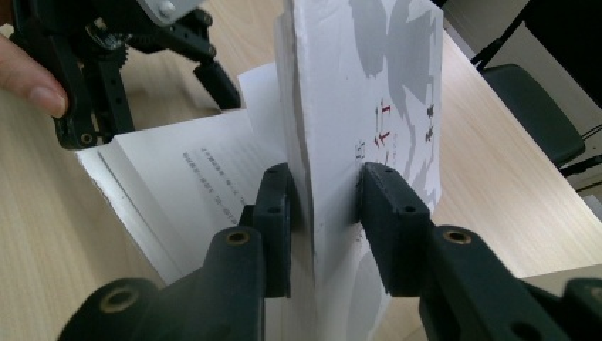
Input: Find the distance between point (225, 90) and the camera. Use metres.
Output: about 0.24 metres
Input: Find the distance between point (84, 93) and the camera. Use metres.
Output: about 0.15 metres
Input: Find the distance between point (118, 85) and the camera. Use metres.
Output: about 0.17 metres
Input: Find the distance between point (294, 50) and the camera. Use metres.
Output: about 0.08 metres
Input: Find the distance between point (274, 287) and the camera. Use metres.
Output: about 0.08 metres
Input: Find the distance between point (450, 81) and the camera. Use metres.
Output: about 0.43 metres
